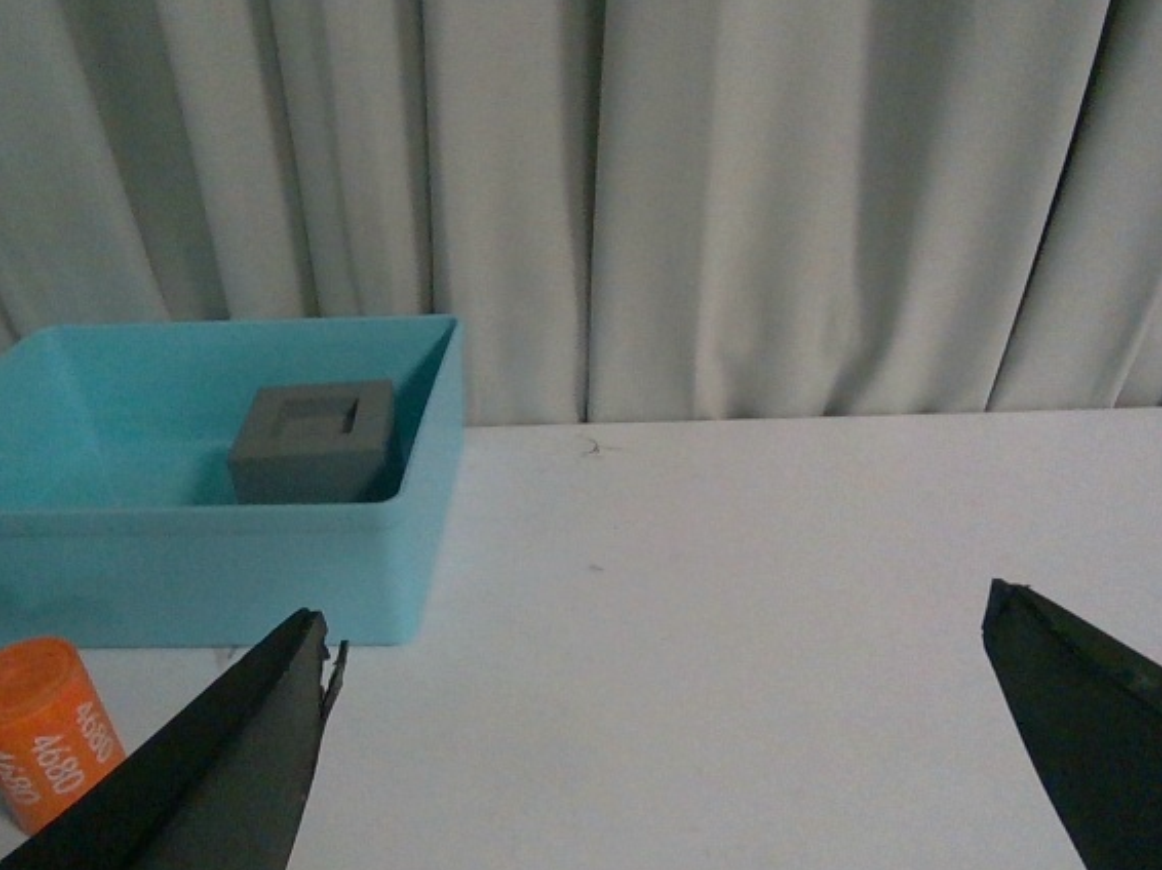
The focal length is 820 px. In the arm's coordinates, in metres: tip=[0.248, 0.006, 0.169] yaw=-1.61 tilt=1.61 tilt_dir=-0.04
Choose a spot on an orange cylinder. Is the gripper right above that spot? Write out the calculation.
Orange cylinder: pixel (29, 710)
Where the gripper would land: below the image
Gap right in the image ≈ -0.229 m
Gap up in the image ≈ 0.159 m
Image right, in the arm's axes = (cos(yaw), sin(yaw)) = (cos(-1.61), sin(-1.61)) = (-0.039, -0.999)
Image up, in the arm's axes = (-sin(yaw), cos(yaw)) = (0.999, -0.039)
Move = gap right * image right + gap up * image up = -0.229 * (-0.039, -0.999) + 0.159 * (0.999, -0.039) = (0.168, 0.223) m
Target = tip + move = (0.248, 0.006) + (0.168, 0.223) = (0.416, 0.229) m
Distance to move = sqrt(0.168^2 + 0.223^2) = 0.279 m
Lined up (within 0.02 m)? 0.279 >= 0.02, so no
